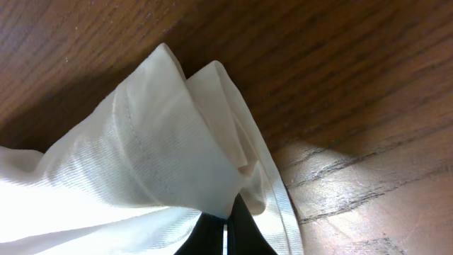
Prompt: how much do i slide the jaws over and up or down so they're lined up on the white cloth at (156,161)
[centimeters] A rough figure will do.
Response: left: 2, up: 3

